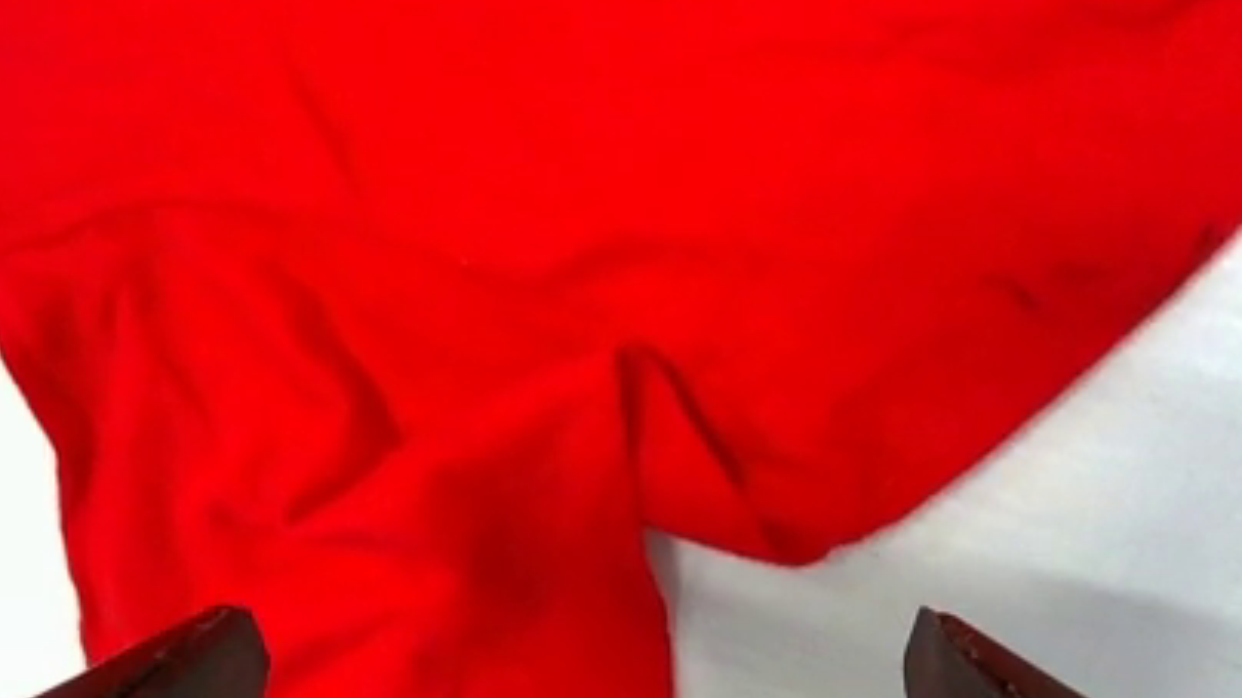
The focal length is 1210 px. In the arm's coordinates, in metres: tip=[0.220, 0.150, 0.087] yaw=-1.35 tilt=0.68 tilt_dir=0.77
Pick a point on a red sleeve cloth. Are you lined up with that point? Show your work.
Red sleeve cloth: at (471, 161)
Going straight down, the gripper lands at: (758, 476)
Offset right in the picture: about -0.056 m
Offset up in the picture: about 0.053 m
Picture right, in the arm's axes = (cos(yaw), sin(yaw)) = (cos(-1.35), sin(-1.35)) = (0.219, -0.976)
Picture up, in the arm's axes = (-sin(yaw), cos(yaw)) = (0.976, 0.219)
Move = offset right * picture right + offset up * picture up = -0.056 * (0.219, -0.976) + 0.053 * (0.976, 0.219) = (0.039, 0.066) m
Target = tip + move = (0.220, 0.150) + (0.039, 0.066) = (0.259, 0.216) m
Distance to move = sqrt(0.039^2 + 0.066^2) = 0.077 m
Lined up (within 0.02 m)? 0.077 >= 0.02, so no
